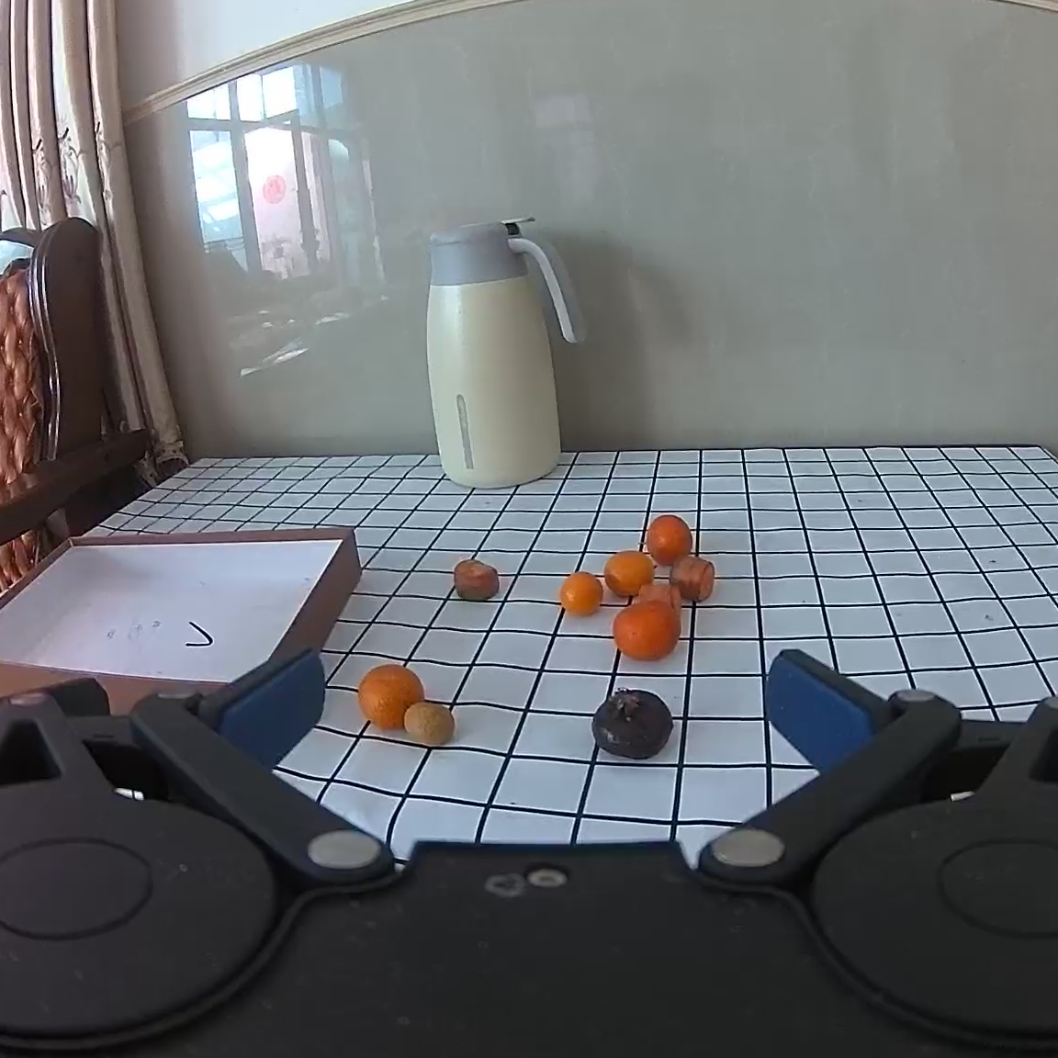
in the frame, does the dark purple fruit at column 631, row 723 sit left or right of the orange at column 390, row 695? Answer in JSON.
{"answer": "right"}

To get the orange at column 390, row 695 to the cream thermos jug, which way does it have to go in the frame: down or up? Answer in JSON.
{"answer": "up"}

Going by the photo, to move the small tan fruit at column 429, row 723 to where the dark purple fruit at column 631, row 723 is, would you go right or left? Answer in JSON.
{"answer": "right"}

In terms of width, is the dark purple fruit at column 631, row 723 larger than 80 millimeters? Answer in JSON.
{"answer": false}

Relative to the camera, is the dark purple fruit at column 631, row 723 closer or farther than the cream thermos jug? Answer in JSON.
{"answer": "closer"}

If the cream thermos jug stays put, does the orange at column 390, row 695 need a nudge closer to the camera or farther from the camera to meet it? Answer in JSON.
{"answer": "farther"}

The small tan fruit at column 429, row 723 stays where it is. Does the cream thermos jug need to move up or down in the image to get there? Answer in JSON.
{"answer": "down"}

